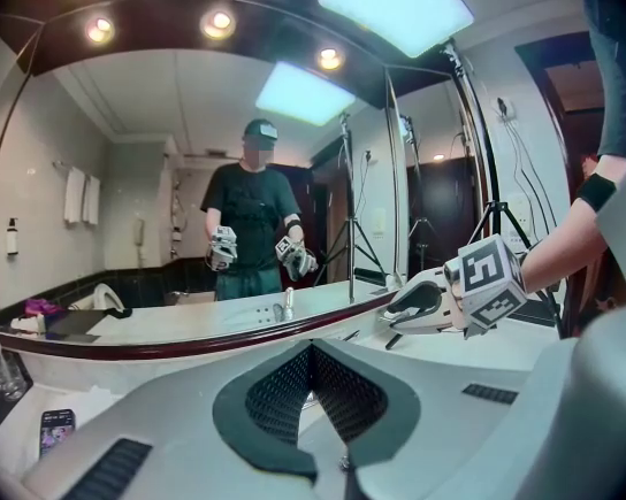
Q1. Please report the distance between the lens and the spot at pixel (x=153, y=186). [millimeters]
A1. Around 1203 millimeters.

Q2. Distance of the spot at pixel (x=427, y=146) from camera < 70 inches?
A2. Yes.

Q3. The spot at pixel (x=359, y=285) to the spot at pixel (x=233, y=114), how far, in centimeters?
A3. Around 180.1 centimeters.

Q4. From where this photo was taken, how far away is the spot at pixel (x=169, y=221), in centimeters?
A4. Around 160.6 centimeters.

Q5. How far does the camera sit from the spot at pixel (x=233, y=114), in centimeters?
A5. Around 125.6 centimeters.

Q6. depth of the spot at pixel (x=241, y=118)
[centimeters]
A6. Around 133.9 centimeters.

